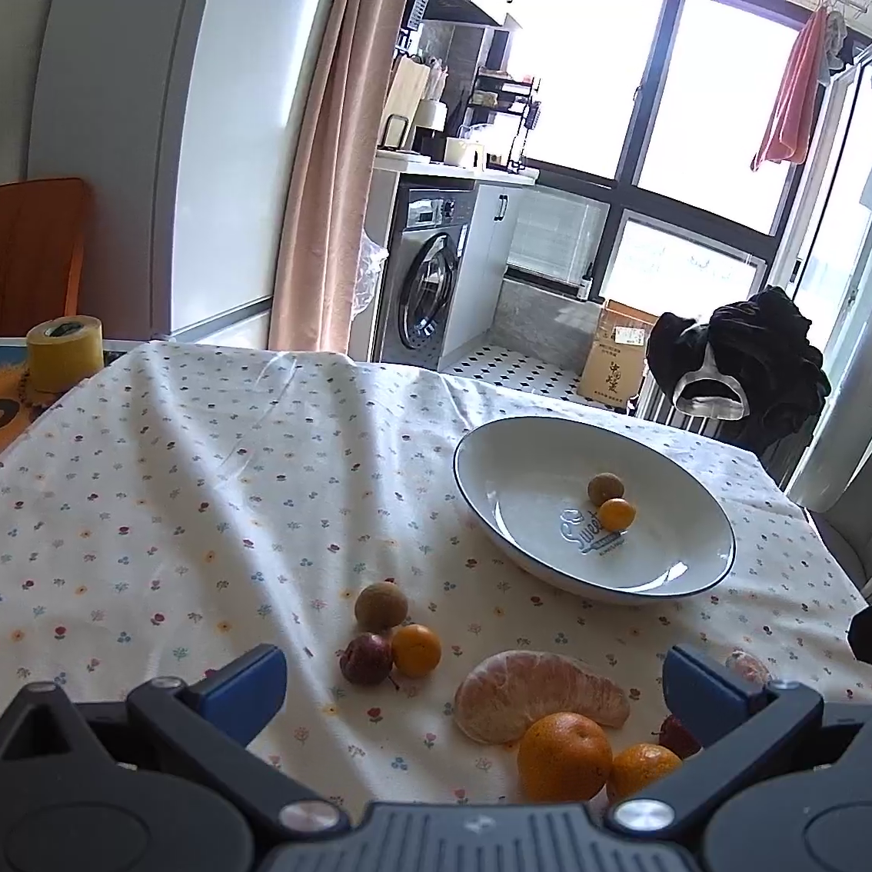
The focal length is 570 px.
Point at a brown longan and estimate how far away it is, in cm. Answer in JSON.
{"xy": [381, 604], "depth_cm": 28.8}
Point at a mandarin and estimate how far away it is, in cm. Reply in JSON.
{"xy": [564, 757], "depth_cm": 22.2}
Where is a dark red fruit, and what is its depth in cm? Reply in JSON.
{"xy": [367, 659], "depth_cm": 25.9}
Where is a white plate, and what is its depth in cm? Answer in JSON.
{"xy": [683, 569], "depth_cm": 38.2}
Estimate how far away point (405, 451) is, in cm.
45.3
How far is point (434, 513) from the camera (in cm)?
39.4
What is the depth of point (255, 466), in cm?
39.2
